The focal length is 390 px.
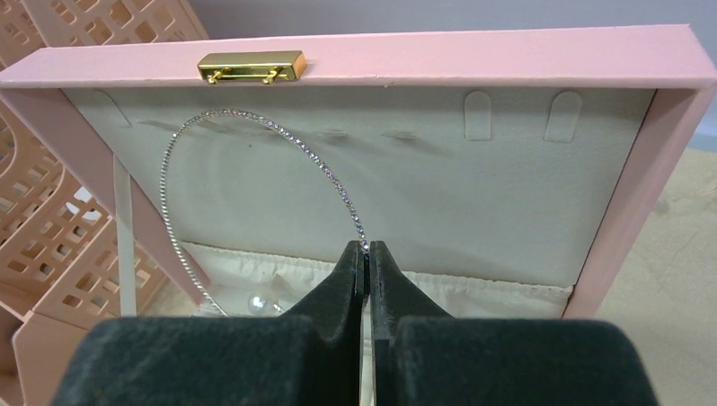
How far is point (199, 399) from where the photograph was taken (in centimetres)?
3.0

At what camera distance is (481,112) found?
0.120m

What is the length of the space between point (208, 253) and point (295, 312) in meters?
0.173

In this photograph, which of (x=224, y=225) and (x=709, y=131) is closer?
(x=224, y=225)

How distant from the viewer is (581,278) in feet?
0.540

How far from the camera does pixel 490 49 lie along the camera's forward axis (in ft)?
0.339

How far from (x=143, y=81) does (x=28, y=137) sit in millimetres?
370

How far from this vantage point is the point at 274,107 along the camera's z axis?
0.139 m

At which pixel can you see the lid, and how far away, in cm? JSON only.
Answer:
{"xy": [486, 184], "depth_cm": 14.3}

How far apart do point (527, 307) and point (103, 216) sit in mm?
398

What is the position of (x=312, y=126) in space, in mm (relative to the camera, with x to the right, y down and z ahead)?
(-17, -28, 143)

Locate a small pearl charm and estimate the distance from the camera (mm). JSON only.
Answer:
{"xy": [258, 303], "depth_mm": 242}

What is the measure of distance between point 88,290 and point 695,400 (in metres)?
0.445

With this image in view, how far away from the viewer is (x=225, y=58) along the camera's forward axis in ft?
0.377

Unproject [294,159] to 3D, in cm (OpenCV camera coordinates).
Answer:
(-2.6, -1.8, 15.9)

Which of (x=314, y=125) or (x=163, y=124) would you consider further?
(x=163, y=124)

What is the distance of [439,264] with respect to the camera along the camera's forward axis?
0.188m

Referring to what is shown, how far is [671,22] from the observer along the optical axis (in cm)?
29.9

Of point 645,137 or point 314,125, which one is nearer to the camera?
point 645,137
